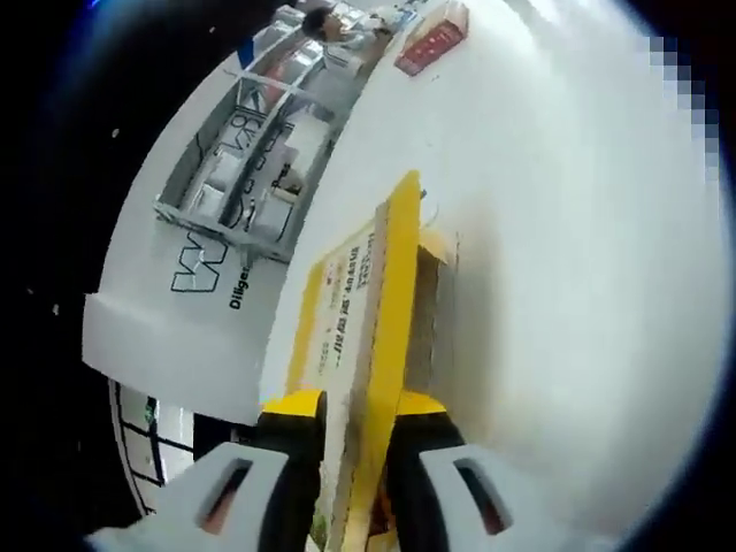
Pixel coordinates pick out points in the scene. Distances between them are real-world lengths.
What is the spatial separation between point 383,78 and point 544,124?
2.463 ft

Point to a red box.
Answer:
[428, 46]

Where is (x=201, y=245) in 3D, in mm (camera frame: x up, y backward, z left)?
(341, -2019, 1600)

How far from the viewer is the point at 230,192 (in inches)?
64.60

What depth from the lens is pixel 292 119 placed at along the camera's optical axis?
7.766 feet

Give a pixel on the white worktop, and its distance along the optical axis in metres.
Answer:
(552,288), 0.091 metres

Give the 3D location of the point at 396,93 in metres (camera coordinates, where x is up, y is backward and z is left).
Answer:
(0.400, -0.407, -0.071)

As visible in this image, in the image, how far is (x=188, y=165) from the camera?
5.103ft

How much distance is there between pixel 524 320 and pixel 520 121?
0.14m

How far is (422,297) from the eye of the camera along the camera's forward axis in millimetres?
169

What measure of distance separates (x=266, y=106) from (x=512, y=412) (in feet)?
10.44

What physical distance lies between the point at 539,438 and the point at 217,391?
265.0cm

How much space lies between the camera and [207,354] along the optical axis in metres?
1.96

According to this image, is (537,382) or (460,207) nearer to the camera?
(537,382)

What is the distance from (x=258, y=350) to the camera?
2.25 metres

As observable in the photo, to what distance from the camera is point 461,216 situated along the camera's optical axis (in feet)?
0.54

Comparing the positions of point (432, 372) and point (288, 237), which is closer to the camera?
point (432, 372)

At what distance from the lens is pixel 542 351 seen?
8.7cm

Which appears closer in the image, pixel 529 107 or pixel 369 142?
pixel 529 107

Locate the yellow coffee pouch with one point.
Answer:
[366, 334]
